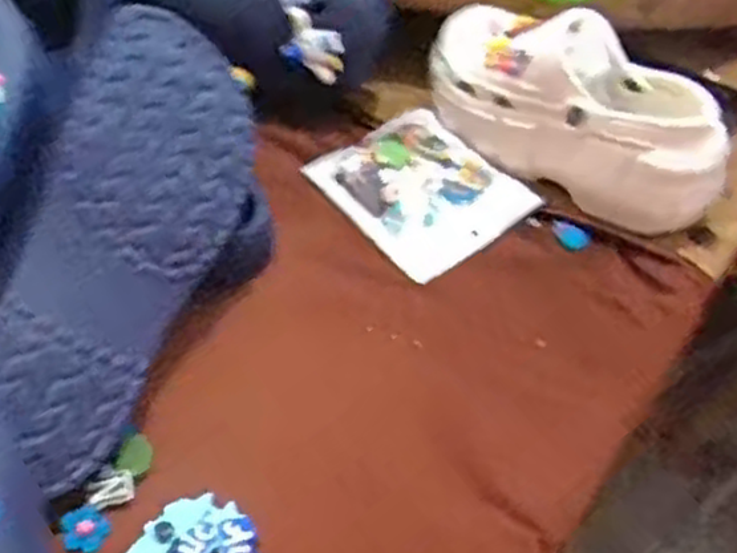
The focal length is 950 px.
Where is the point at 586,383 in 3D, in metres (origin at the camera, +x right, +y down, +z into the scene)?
(0.137, 0.067, 0.595)

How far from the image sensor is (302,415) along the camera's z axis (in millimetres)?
587

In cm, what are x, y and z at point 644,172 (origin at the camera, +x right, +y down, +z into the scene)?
(19.1, -7.2, 65.4)

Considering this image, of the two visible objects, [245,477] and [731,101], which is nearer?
[245,477]

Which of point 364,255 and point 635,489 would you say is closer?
point 364,255

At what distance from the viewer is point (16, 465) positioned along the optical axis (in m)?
0.50

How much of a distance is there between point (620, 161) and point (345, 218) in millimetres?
202

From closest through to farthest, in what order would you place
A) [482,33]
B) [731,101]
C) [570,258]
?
[570,258] → [482,33] → [731,101]

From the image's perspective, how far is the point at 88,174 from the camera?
561mm

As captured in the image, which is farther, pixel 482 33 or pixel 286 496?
pixel 482 33

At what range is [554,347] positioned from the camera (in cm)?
61.1

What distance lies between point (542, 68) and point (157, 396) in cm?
34.1

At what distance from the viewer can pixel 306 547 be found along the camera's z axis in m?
0.52

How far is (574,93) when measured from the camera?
652 millimetres

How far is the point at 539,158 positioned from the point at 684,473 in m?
0.64

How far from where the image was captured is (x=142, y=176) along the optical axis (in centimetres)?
57.7

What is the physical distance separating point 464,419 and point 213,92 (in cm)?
26.3

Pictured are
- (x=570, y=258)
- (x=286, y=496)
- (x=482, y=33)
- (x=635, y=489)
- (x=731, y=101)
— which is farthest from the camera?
(x=635, y=489)

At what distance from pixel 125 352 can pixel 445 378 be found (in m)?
0.20

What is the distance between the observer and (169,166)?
23.12 inches

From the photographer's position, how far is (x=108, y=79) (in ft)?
1.88

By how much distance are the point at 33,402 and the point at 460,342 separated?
265mm

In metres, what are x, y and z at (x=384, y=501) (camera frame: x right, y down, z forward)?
(0.009, 0.128, 0.539)
